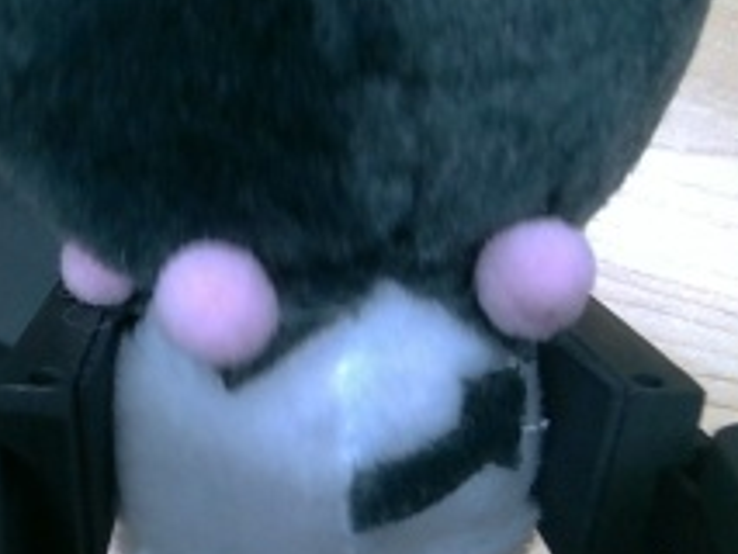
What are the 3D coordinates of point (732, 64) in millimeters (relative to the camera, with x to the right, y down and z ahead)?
(90, -54, 208)

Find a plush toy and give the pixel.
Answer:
[330,67]

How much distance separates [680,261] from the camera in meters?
0.201

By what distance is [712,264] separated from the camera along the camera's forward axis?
20.1cm

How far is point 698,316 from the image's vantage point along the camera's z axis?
19.9cm

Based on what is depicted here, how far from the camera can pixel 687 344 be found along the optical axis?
0.650ft

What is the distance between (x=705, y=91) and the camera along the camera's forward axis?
0.206 metres

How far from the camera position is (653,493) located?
7.8cm

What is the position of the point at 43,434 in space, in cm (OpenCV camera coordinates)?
(-3.1, 1.5, 6.9)

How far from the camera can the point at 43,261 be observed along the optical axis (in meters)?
0.190

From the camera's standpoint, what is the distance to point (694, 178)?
20.3 cm
